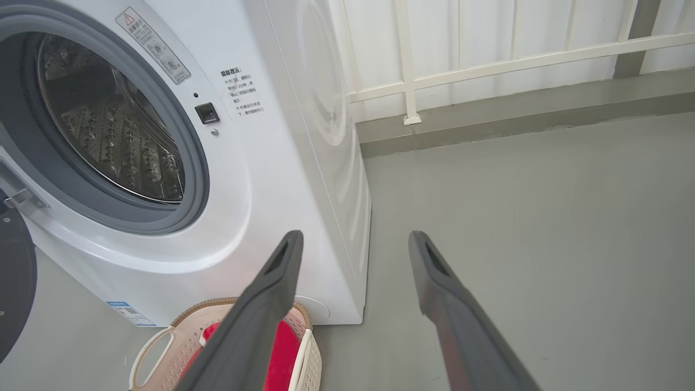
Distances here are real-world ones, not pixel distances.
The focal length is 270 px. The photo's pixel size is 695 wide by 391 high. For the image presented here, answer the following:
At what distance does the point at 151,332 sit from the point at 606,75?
2034mm

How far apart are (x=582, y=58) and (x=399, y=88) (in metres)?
0.757

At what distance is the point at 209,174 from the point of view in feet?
1.283

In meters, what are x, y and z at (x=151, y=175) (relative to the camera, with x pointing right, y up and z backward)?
(-0.540, 0.115, -0.726)

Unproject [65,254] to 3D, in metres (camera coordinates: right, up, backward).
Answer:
(-0.583, -0.079, -0.527)

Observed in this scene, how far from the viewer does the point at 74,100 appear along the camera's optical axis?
1.898 feet

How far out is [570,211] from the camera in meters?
0.713

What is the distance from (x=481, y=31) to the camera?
1.089 metres

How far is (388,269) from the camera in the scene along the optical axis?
709 mm

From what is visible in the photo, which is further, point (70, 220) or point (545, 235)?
point (545, 235)

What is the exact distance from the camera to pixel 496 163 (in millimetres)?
977

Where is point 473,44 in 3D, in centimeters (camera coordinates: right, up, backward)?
(54.5, 74.4, -112.3)

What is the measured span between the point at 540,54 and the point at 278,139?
133.3 cm

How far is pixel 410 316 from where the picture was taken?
0.591 metres

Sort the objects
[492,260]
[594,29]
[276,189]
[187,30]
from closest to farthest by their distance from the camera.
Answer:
[187,30], [276,189], [492,260], [594,29]

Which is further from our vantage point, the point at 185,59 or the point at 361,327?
the point at 361,327

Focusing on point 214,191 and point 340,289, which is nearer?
point 214,191

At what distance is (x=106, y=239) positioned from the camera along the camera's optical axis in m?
0.513

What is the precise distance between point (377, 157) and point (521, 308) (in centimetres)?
87.7

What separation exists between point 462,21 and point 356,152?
841 mm

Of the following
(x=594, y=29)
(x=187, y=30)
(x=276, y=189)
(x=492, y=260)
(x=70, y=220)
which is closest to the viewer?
(x=187, y=30)

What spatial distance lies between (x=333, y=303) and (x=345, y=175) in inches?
10.53

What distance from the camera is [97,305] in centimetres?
87.1
